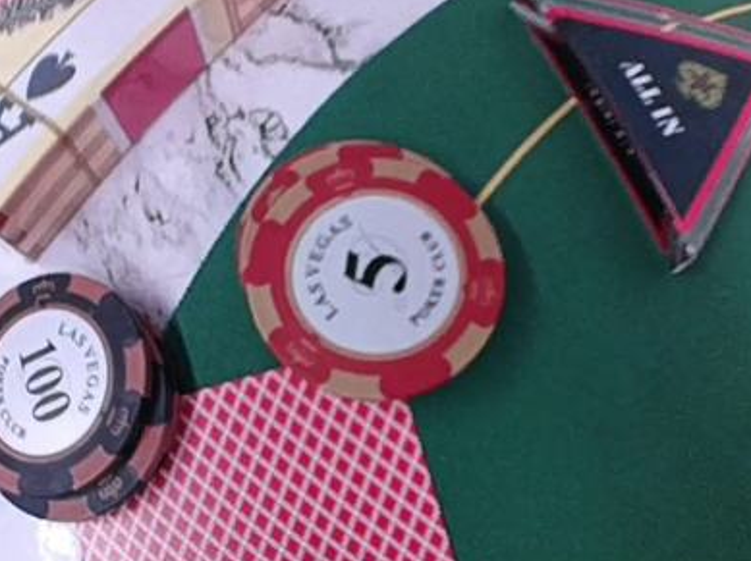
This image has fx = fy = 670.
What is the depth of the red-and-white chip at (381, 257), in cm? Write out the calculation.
Physical span ≈ 4.0 cm
Edge pixels: (280, 359), (456, 183)
Apparent span = √((456 - 280)² + (359 - 183)²) = 249 px
Depth = focal length · physical span / apparent span = 670 · 4.0 / 249 = 10.8 cm
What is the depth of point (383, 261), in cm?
10.2
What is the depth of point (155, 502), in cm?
10.9
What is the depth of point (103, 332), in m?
0.105
